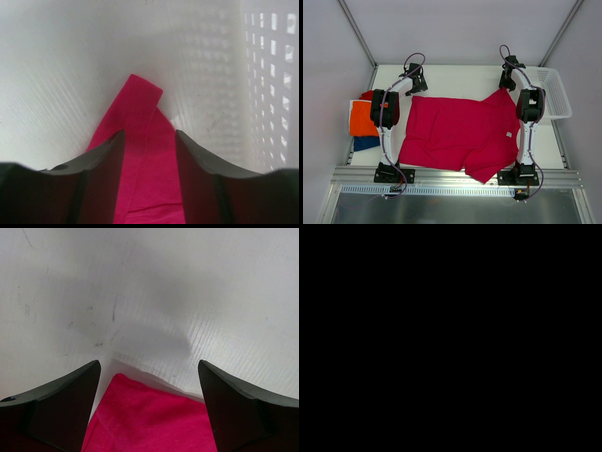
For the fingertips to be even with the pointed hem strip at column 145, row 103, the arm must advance 0.023 m.
